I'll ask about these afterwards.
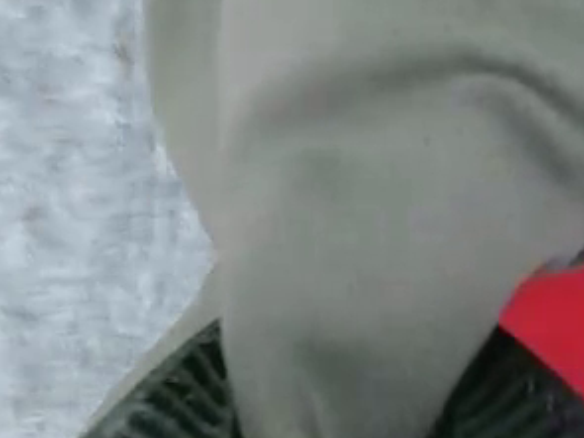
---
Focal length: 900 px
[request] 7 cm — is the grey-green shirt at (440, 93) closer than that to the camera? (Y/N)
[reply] N
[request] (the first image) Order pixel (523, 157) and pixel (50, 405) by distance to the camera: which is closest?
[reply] Pixel (523, 157).
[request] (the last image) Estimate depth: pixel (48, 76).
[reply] The depth is 24.6 cm.
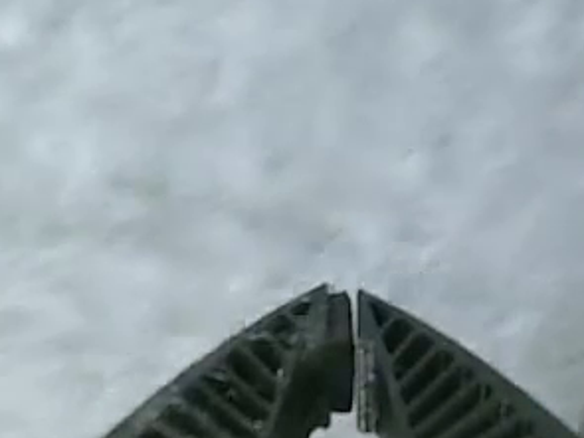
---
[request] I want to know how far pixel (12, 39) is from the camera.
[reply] 24.3 cm from the camera.
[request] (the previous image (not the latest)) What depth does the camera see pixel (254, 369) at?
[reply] Depth: 10.6 cm.
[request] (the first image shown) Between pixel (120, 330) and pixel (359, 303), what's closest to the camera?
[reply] Pixel (359, 303) is in front.
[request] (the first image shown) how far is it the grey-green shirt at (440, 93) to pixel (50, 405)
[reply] Close to 20.3 cm.
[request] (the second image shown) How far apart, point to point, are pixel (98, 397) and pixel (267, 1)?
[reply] 12.9 cm or so.
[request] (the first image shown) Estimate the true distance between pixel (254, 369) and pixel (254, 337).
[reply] Around 0.4 cm, point to point.
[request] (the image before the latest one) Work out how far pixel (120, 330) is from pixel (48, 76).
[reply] About 7.4 cm.
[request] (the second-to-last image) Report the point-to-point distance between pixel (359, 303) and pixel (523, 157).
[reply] About 2.6 cm.
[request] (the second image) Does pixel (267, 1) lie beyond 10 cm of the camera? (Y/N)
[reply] Y
